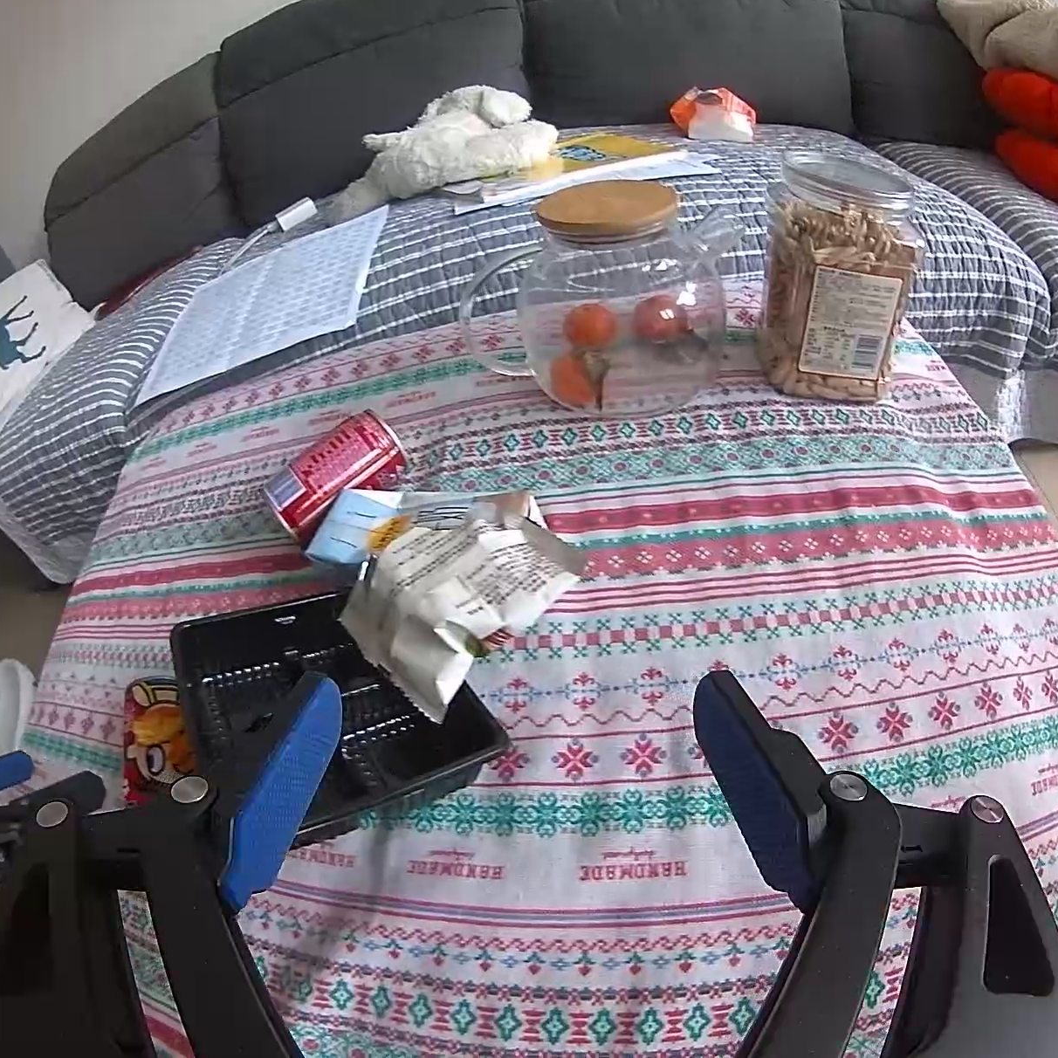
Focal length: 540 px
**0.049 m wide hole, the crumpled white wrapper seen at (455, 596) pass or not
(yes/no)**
No

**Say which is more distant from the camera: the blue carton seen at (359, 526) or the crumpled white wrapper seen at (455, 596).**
Between the blue carton seen at (359, 526) and the crumpled white wrapper seen at (455, 596), the greater distance from the camera belongs to the blue carton.

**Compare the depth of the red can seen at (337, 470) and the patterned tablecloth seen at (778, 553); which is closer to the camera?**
Between the red can seen at (337, 470) and the patterned tablecloth seen at (778, 553), the one closer to the camera is the patterned tablecloth.

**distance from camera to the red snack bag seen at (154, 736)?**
Along the camera's viewing axis, the red snack bag seen at (154, 736) is 20.8 cm out.

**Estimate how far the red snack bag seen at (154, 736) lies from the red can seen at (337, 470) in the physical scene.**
A string stretched from the red can seen at (337, 470) to the red snack bag seen at (154, 736) would measure 18.1 cm.

